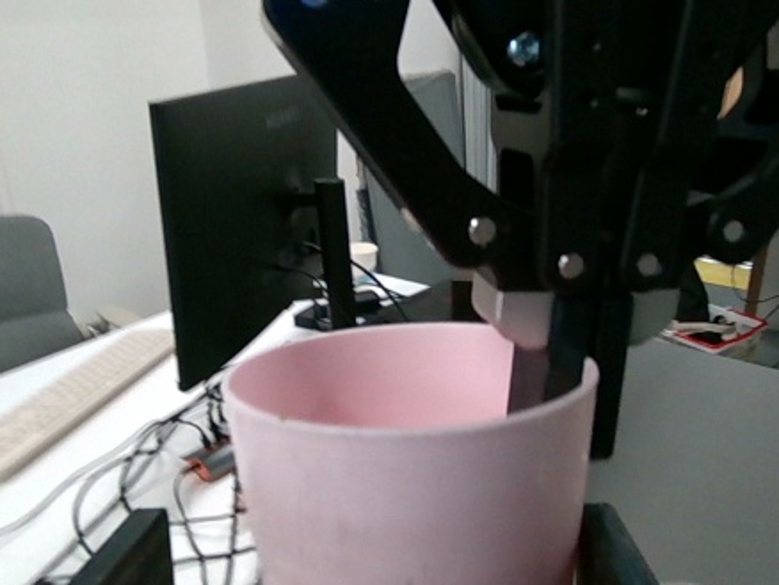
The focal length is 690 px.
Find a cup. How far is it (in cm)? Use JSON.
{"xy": [413, 528], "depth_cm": 11.0}
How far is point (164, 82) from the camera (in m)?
2.458
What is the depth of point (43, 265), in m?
1.691
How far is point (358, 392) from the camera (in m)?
0.172
